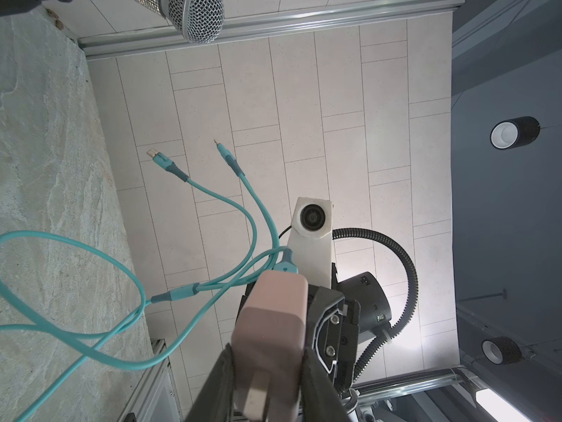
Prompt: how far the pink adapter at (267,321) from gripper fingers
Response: Roughly 2.1cm.

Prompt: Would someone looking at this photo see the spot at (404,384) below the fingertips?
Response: Yes.

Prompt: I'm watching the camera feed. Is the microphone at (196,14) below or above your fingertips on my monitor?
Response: Above.

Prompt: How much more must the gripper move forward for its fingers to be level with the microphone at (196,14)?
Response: Roughly 19.0cm.

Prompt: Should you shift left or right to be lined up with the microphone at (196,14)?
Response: Left.

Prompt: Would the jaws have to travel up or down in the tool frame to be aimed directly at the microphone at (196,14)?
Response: Up.

